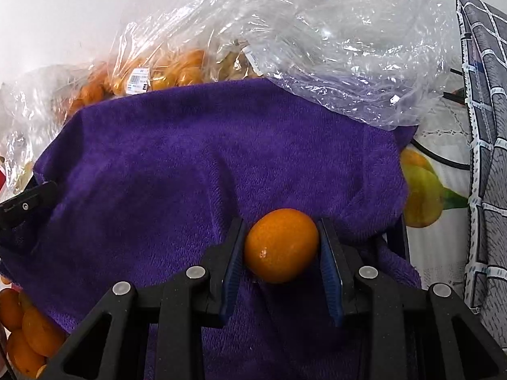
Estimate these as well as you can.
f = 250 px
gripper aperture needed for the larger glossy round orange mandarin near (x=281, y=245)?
Approximately 3.4 cm
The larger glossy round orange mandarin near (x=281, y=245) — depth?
Approximately 9.4 cm
